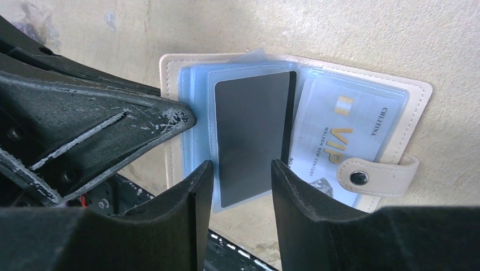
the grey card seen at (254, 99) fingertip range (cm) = 4.0
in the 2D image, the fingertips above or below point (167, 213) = above
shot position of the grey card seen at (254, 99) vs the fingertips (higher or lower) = higher
